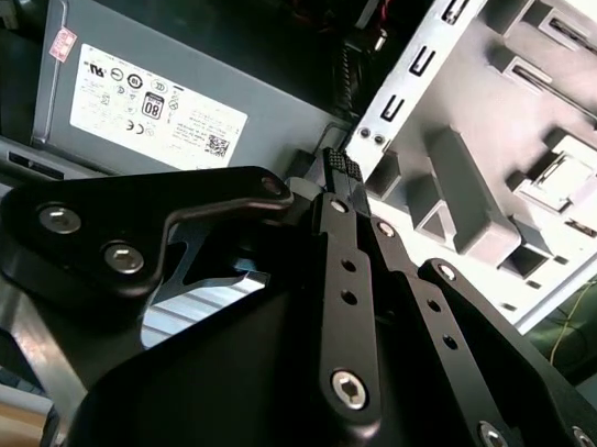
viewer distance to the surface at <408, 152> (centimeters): 37.4
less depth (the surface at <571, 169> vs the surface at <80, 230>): surface at <80, 230>
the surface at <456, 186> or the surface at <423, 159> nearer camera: surface at <456, 186>
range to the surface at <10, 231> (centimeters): 6.9
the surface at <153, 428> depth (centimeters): 5.6
